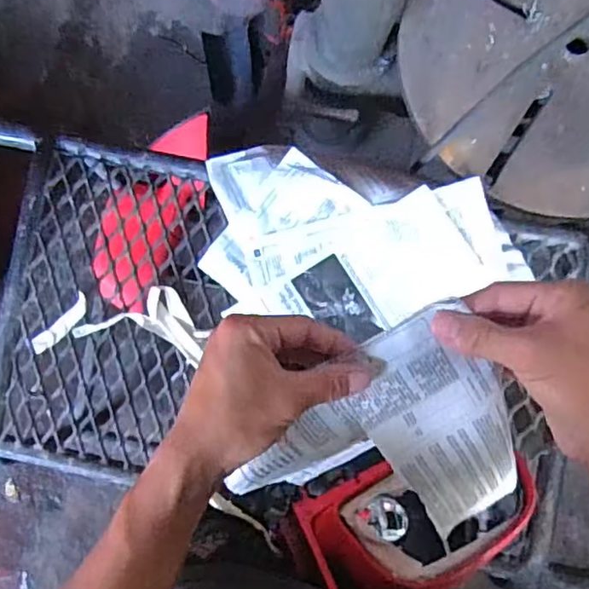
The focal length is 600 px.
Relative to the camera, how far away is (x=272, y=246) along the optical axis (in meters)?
0.707

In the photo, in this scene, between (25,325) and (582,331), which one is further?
(25,325)

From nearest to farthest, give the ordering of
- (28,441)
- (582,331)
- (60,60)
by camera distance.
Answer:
(582,331)
(28,441)
(60,60)

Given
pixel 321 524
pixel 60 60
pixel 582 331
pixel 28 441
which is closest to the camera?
pixel 582 331

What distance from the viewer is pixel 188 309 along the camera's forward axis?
2.297 feet

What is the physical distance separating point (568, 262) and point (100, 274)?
546 mm

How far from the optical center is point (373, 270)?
70.6 centimetres

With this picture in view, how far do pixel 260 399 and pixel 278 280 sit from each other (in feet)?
1.306

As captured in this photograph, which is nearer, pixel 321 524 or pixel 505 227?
pixel 321 524

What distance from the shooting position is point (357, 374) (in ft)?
1.101

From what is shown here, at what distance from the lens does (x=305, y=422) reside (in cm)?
35.5

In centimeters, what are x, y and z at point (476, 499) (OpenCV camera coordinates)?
(11.8, 13.6, 40.9)

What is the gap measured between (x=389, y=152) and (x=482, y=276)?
49.5 cm

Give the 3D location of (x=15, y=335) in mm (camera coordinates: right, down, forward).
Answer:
(-338, 50, 684)

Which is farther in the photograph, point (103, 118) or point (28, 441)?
point (103, 118)

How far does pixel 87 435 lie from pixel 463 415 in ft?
1.600

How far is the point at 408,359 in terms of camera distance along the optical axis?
1.123 ft

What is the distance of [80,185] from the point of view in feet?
2.329

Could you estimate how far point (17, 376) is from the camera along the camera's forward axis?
684 millimetres

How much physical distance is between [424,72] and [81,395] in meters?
0.562

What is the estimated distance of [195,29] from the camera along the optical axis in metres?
1.281

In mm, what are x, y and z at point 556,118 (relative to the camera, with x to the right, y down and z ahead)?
(299, -204, 745)

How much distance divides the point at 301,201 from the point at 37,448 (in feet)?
1.425
